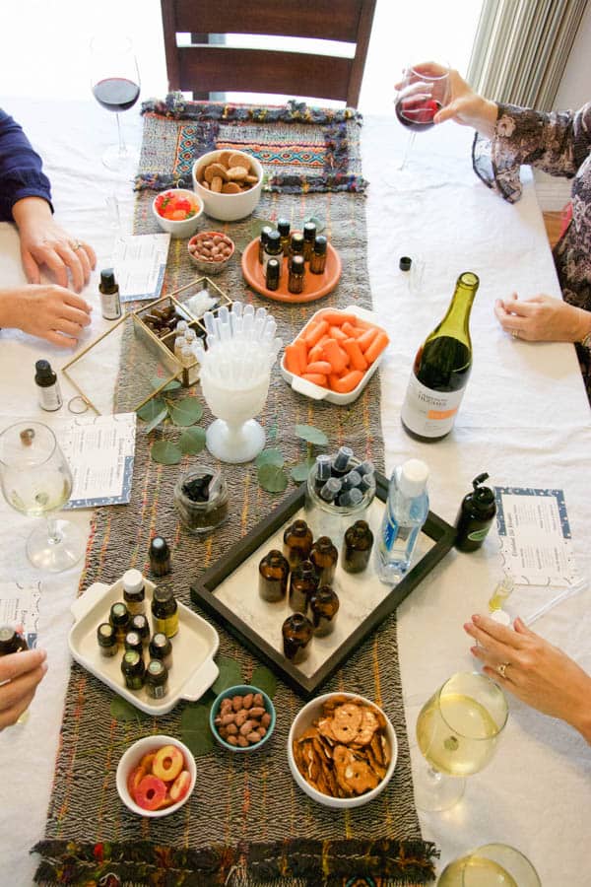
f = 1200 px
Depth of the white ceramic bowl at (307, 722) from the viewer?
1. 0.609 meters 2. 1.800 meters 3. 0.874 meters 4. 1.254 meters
4
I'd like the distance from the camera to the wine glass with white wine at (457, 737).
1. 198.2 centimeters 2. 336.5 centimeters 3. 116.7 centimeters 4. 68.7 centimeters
3
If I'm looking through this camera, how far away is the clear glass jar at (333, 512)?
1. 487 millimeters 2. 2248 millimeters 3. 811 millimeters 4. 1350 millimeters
4
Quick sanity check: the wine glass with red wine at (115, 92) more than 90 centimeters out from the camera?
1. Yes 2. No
1
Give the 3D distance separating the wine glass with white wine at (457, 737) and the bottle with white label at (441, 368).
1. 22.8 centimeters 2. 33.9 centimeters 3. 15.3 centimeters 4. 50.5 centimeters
4
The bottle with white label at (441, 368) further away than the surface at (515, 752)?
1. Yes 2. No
1
